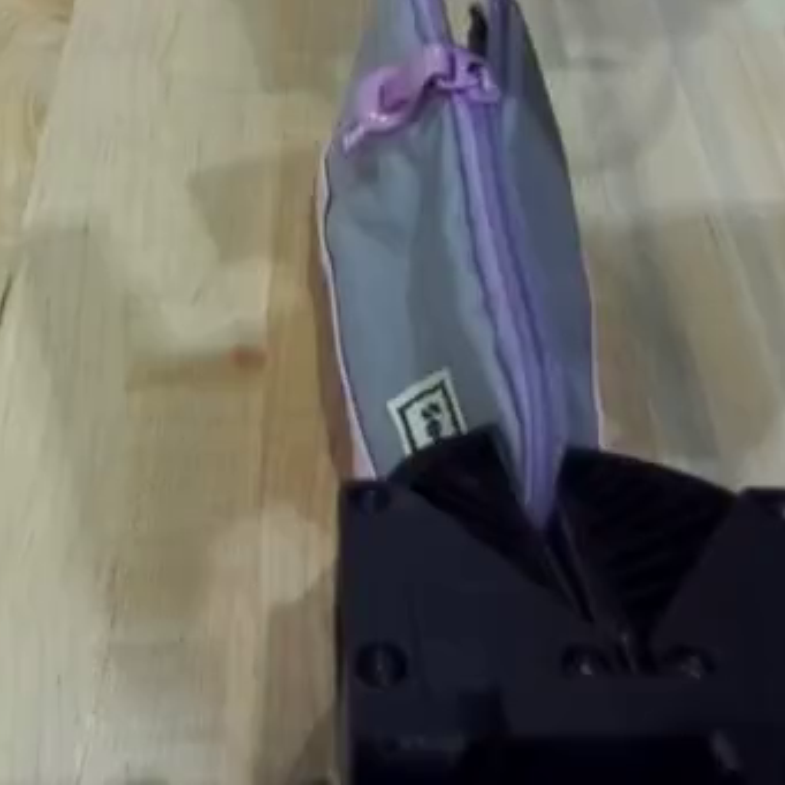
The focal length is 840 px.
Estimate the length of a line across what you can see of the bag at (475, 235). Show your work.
Real size ≈ 7.2 cm
Edges: (323, 257), (576, 222)
Size in pixels = √((576 − 323)² + (257 − 222)²) = 255 px
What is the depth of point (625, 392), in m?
0.30
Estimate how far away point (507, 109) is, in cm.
21.6
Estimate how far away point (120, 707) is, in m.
0.23
